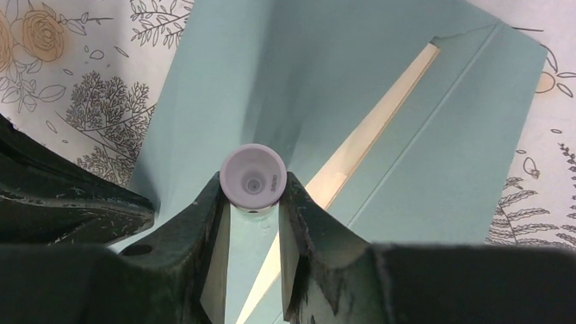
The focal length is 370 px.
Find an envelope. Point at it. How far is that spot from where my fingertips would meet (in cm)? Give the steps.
Where the fingertips would meet: at (254, 180), depth ~ 14.9 cm
Envelope: at (315, 22), depth ~ 15.0 cm
Ahead = object depth - fingertip depth = 15.0 - 14.9 = 0.1 cm
Right of the fingertips ~ 2.5 cm
Down from the fingertips ~ -6.3 cm
Distance = sqrt(ahead**2 + right**2 + down**2) = sqrt(0.1**2 + 2.5**2 + (-6.3)**2) = 6.8 cm
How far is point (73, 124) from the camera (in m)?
0.206
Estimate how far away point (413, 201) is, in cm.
16.3
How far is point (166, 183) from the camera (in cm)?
20.0
